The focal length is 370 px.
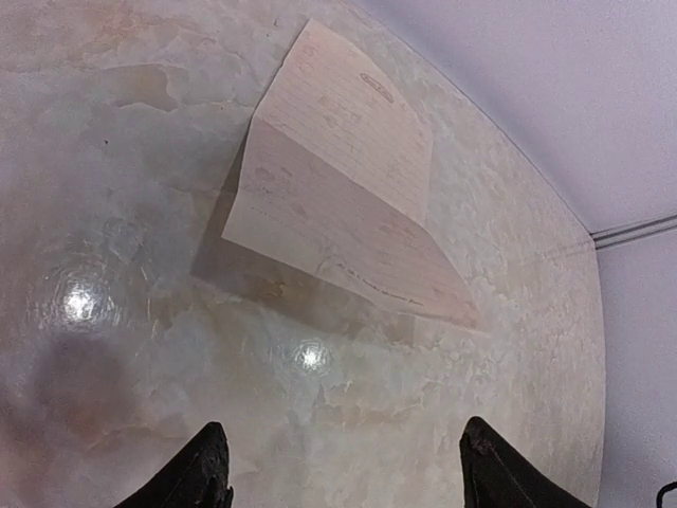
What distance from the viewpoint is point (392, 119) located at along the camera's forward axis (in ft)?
0.877

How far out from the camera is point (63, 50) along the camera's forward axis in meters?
0.129

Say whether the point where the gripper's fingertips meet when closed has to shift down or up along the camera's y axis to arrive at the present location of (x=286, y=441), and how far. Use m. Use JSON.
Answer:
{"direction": "down", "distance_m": 0.038}

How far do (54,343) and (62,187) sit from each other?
0.063m

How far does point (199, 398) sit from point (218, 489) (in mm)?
65

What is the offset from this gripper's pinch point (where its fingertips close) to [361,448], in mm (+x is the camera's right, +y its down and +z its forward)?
(11, 55, 92)

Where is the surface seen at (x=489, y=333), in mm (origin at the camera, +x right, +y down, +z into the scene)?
(125, 66, 291)

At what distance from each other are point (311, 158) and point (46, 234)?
0.145 meters

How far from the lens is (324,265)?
0.137m

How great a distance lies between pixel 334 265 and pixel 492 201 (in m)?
0.266

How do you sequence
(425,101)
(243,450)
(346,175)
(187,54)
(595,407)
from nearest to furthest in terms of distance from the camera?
(243,450) < (187,54) < (346,175) < (425,101) < (595,407)

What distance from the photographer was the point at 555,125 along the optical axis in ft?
1.393

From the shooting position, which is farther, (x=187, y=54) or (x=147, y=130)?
(x=187, y=54)

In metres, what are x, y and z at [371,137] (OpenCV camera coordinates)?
(0.022, -0.081, 0.248)

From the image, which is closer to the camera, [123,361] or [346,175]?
[123,361]

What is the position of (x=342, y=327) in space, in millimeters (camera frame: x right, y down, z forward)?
(1, 39, 198)

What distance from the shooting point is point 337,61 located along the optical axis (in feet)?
0.808

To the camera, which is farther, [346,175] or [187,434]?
[346,175]

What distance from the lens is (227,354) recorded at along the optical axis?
0.511ft

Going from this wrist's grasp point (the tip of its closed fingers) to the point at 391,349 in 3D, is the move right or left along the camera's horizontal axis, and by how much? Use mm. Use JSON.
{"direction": "right", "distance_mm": 30}

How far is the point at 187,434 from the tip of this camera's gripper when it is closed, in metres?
0.079

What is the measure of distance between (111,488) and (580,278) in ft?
2.063

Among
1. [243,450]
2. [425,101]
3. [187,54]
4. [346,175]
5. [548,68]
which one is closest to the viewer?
[243,450]

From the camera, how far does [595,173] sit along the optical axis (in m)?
0.498

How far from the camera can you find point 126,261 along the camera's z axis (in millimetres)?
136

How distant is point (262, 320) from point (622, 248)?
32.07 inches

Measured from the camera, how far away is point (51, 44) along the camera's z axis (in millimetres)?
124
